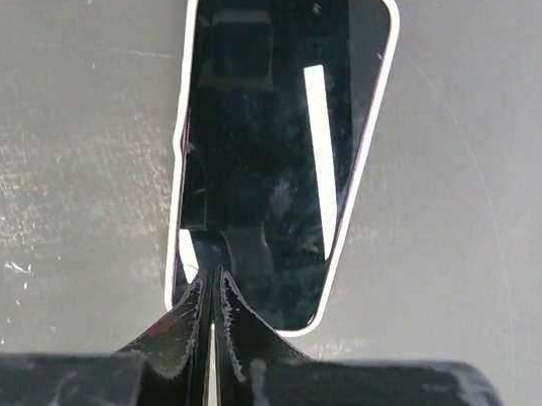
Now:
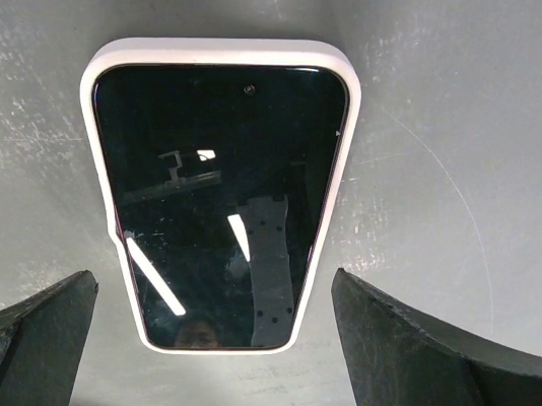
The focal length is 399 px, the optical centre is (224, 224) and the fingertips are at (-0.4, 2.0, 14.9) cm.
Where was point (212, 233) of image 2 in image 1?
[264, 155]
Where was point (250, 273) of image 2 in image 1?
[289, 211]
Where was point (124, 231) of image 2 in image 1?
[187, 143]
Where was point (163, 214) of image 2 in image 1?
[226, 127]
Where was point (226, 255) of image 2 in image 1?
[272, 184]
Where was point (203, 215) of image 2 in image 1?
[260, 132]
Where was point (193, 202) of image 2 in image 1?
[255, 116]
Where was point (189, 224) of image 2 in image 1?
[246, 142]
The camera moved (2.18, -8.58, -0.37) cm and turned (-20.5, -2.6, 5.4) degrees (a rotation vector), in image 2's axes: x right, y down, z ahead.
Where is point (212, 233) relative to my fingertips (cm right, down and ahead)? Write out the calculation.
Same point in image 1: (264, 155)
Lens distortion: small
Corrected for the turn = (264, 155) rotated by (20.5, 2.6, -5.4) degrees = (275, -15)
Disparity in y = -15 - 233 = -248 px
Pixels from centre = -15 - 224 = -239 px
Depth = (focal length * move down - pixels from centre * move ahead) / disparity = (399 * (-8.58) - (-239) * (-0.37)) / (-248) = (-3423.42 - 88.43) / (-248) = -3511.85 / (-248) = 14.2 cm
Right of the camera = (x - centre x) * depth / focal length = (212 - 224) * 14.2 / 399 = -0.4 cm
Down from the camera = (y - centre y) * depth / focal length = (233 - 224) * 14.2 / 399 = 0.3 cm
From the fingertips = (right, down, depth) - fingertips = (-0.4, 0.3, 14.2) - (-0.4, 2.0, 14.9) = (0.0, -1.7, -0.7) cm
Would the fingertips close on that exact spot? maybe
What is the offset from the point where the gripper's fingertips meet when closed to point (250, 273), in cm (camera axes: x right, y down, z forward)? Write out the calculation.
Same point in image 1: (289, 211)
Lens distortion: small
Corrected for the turn = (289, 211) rotated by (20.5, 2.6, -5.4) degrees = (305, 51)
Disparity in y = 51 - 273 = -222 px
Pixels from centre = 51 - 224 = -173 px
Depth = (focal length * move down - pixels from centre * move ahead) / disparity = (399 * (-8.58) - (-173) * (-0.37)) / (-222) = (-3423.42 - 64.01) / (-222) = -3487.43 / (-222) = 15.7 cm
Right of the camera = (x - centre x) * depth / focal length = (250 - 224) * 15.7 / 399 = 1.0 cm
Down from the camera = (y - centre y) * depth / focal length = (273 - 224) * 15.7 / 399 = 1.9 cm
From the fingertips = (right, down, depth) - fingertips = (1.0, 1.9, 15.7) - (-0.4, 2.0, 14.9) = (1.4, -0.1, 0.8) cm
Would the fingertips close on that exact spot? maybe
